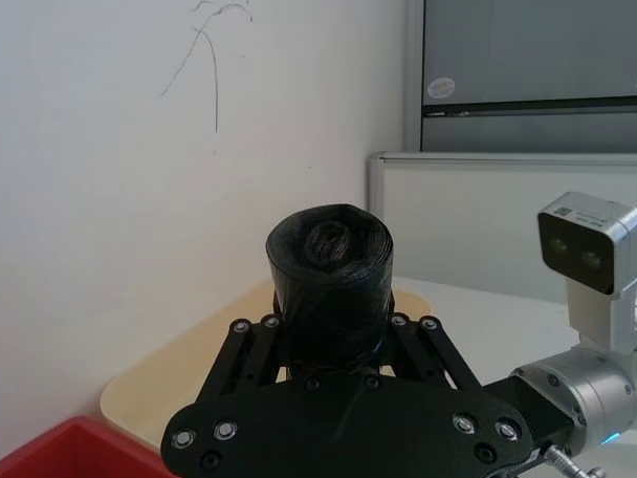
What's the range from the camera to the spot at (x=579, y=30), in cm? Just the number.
110.1

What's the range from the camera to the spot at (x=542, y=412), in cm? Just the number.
23.8

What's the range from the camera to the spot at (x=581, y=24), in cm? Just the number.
109.7

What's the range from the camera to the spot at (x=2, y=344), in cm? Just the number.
31.8

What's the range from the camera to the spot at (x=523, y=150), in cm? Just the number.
123.8

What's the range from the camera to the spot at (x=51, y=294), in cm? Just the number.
34.6

